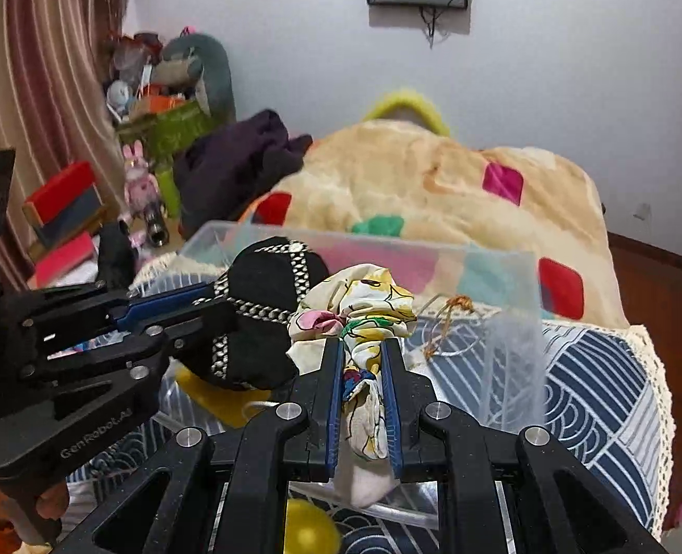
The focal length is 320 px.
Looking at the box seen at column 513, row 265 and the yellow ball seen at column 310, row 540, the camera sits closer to the yellow ball.
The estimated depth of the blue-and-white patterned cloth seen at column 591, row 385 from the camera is 162 millimetres.
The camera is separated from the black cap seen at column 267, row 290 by 175 millimetres.
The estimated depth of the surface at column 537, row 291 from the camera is 155 millimetres.
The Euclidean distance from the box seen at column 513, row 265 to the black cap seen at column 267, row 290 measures 152 millimetres.
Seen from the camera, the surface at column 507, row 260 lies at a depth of 186 millimetres.
